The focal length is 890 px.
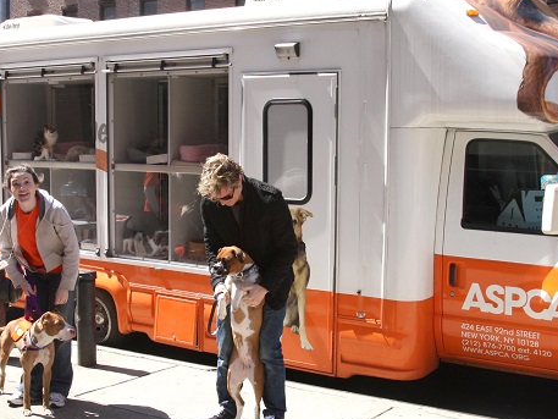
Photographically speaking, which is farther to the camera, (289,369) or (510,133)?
(289,369)

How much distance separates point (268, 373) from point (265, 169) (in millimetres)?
1978

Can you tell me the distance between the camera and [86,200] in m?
8.25

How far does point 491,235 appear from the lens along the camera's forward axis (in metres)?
6.13

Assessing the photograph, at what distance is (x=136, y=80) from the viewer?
7.82 m

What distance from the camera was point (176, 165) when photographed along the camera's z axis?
7586 millimetres

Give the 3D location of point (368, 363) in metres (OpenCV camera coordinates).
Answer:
(0.64, 1.11, 6.39)

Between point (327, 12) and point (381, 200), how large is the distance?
143 centimetres

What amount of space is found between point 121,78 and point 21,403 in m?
3.01

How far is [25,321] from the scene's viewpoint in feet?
20.0

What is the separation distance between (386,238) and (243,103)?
5.33 feet

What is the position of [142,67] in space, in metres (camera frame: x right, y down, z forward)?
(-1.17, -1.21, 7.54)

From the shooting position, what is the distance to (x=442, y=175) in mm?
6360

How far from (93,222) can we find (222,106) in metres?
1.71

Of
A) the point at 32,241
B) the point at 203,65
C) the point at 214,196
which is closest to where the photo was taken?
the point at 214,196

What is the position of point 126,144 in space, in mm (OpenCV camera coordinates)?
(-1372, -582, 7943)

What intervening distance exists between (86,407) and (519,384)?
3548mm

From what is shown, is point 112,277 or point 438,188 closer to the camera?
point 438,188

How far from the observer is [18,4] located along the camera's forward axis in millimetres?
42555

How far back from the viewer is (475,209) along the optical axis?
246 inches

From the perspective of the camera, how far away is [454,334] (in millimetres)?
6254

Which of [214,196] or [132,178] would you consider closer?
[214,196]

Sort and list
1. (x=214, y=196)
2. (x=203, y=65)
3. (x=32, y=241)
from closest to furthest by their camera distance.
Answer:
(x=214, y=196)
(x=32, y=241)
(x=203, y=65)
